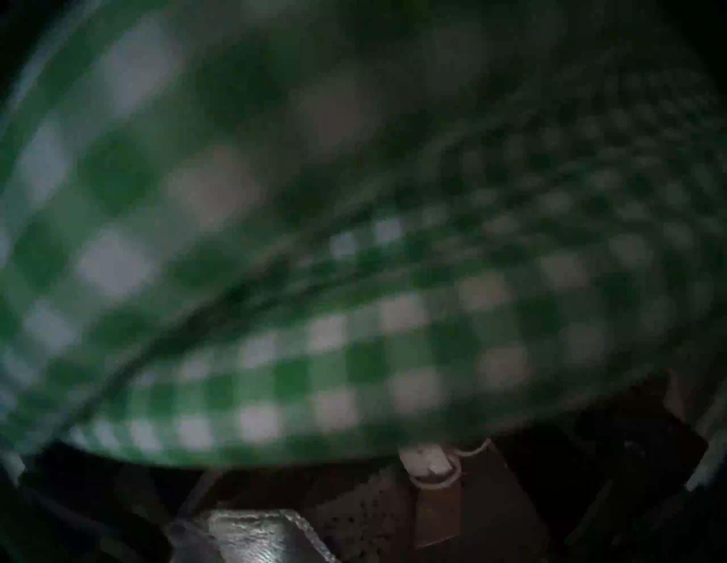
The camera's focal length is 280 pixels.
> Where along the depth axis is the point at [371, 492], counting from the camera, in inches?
About 4.0 inches.
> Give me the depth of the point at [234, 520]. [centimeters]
About 7.8 centimeters.
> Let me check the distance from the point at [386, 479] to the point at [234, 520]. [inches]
About 2.5 inches.
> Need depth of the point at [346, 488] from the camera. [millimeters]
About 95 millimeters.
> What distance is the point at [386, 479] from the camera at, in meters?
About 0.110 meters.
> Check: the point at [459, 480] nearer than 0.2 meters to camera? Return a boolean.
True
